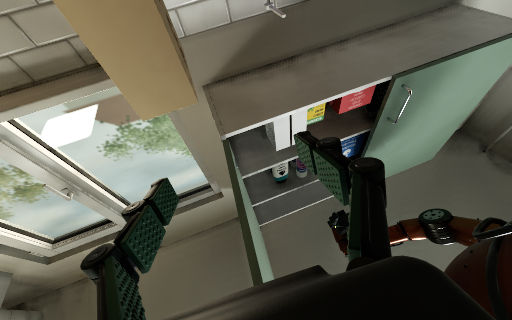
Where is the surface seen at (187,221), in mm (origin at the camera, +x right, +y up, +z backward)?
(-478, -430, -1464)

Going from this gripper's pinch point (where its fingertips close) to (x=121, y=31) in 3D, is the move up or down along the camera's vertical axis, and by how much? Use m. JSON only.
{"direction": "up", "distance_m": 0.107}

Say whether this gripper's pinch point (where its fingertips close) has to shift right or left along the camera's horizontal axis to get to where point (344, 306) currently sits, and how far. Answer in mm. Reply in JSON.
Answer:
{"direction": "right", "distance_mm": 32}

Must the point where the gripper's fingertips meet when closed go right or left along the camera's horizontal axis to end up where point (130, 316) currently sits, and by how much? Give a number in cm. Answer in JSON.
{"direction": "left", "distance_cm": 2.8}

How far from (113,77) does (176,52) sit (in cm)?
5.7

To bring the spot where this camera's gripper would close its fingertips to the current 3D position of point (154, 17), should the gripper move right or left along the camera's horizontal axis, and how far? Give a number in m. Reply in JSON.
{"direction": "left", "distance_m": 0.060}

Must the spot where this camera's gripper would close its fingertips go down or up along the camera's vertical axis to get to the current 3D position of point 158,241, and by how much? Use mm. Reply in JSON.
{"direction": "down", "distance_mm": 41}

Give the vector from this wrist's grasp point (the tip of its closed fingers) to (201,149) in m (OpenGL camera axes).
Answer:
(-0.250, 0.063, -0.856)

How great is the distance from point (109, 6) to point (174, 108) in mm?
90

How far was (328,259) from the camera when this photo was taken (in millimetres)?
1391

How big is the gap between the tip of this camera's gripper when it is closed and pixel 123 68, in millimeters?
128

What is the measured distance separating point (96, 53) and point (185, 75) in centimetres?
6.6

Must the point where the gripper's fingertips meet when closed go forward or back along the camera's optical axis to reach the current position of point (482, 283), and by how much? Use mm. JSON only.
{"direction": "forward", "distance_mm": 149}

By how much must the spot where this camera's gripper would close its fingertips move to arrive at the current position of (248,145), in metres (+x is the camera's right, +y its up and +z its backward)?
(-0.016, 0.074, -0.734)

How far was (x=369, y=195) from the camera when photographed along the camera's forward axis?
0.090m

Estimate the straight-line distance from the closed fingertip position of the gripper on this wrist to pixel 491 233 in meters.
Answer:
0.410

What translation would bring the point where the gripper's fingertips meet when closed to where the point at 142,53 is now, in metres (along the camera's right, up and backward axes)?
(-0.076, 0.098, -0.002)

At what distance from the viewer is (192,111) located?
86.0cm

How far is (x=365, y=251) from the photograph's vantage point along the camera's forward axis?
0.068m

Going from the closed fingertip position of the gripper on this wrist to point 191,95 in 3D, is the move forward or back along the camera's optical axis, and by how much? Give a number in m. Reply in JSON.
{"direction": "forward", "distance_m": 0.042}
